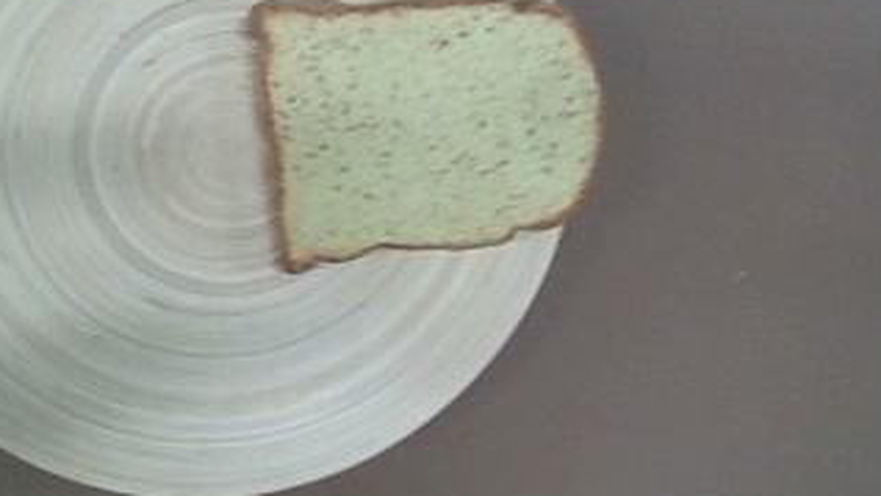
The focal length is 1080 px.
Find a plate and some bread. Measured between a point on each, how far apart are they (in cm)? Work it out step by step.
Plate: pixel (51, 181), depth ≈ 43.7 cm
Bread: pixel (433, 123), depth ≈ 45.4 cm
Difference across the image ≈ 15.7 cm
Depth difference = 45.4 - 43.7 = 1.7 cm
Distance = sqrt(difference across the image^2 + depth difference^2) = sqrt(15.7^2 + 1.7^2) = 15.8 cm
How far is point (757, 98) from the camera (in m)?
0.55
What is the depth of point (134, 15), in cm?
43.3
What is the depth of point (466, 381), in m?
0.49
